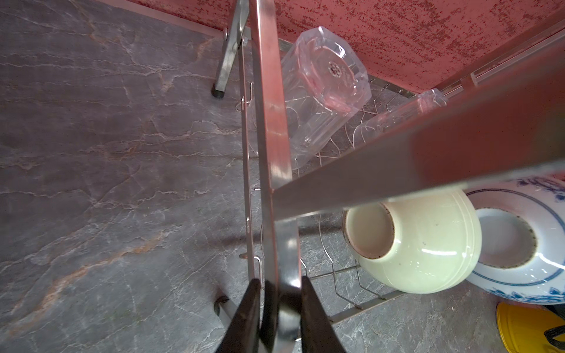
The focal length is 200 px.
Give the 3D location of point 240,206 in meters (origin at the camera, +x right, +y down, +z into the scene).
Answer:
(-0.046, 0.034, 0.232)

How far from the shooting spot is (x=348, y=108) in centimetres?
14.7

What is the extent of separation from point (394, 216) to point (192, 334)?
0.20m

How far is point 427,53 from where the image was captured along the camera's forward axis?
0.42 meters

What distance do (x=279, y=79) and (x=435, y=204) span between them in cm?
15.2

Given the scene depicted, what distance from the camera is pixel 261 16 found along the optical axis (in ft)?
0.37

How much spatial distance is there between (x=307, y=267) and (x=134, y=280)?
18.1 cm

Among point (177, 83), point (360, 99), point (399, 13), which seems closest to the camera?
point (360, 99)

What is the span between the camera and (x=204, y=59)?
26.1 centimetres

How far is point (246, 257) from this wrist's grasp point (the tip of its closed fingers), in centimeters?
10.4

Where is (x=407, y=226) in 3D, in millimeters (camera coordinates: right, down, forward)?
(102, 38, 158)

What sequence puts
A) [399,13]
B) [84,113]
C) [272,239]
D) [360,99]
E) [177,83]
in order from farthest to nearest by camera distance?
[399,13]
[177,83]
[84,113]
[360,99]
[272,239]

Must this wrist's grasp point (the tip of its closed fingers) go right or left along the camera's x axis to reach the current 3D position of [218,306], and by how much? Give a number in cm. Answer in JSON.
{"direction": "left", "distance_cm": 5.8}

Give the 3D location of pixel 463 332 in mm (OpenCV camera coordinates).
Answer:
(333, 267, 359)

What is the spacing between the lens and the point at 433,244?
0.510 feet

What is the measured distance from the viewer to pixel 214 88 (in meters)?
0.24

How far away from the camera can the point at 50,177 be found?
0.17 meters

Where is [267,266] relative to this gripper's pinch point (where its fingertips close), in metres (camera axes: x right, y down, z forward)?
(-0.005, -0.014, -0.009)

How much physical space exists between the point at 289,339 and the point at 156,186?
7.14 inches

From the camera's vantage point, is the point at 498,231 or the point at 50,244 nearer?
the point at 50,244

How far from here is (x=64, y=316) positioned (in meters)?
0.15

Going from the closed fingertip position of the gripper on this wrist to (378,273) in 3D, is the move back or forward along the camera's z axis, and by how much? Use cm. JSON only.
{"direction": "forward", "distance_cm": 8.1}

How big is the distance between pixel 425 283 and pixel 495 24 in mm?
506

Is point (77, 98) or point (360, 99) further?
point (77, 98)

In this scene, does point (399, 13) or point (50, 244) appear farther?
point (399, 13)

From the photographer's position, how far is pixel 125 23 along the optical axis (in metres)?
0.23

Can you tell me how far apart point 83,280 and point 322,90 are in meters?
0.23
